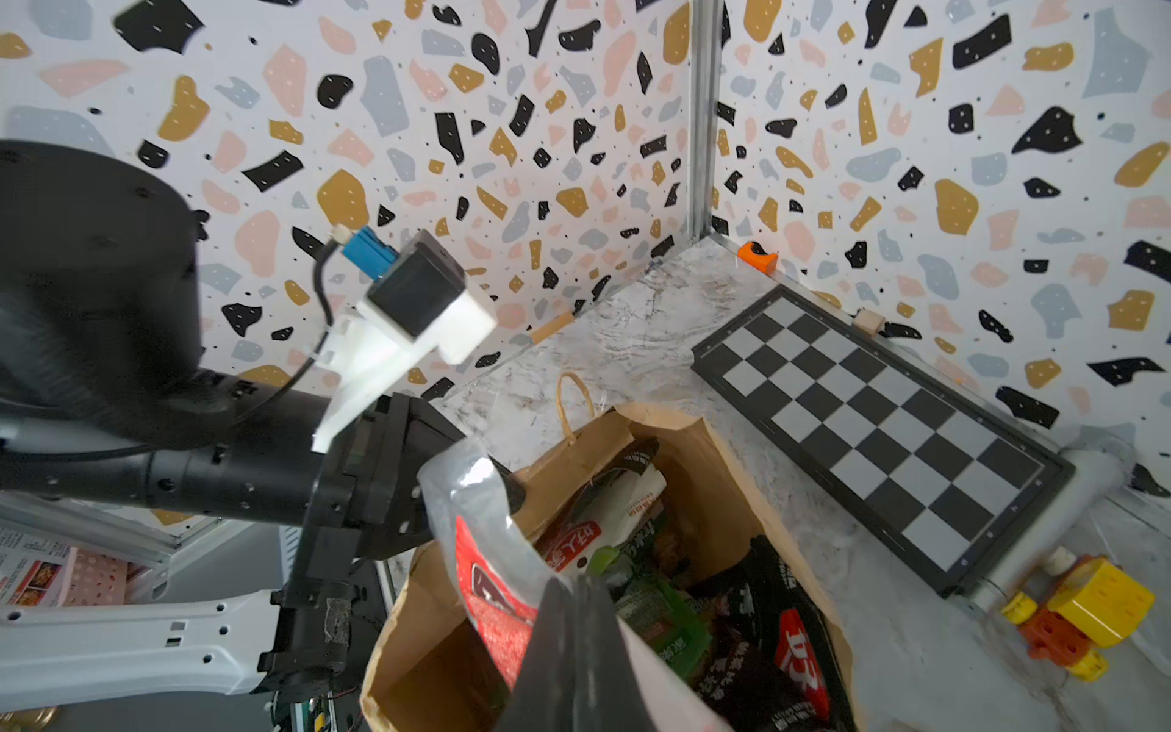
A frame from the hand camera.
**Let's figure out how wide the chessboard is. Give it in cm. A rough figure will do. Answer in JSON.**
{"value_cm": 19}

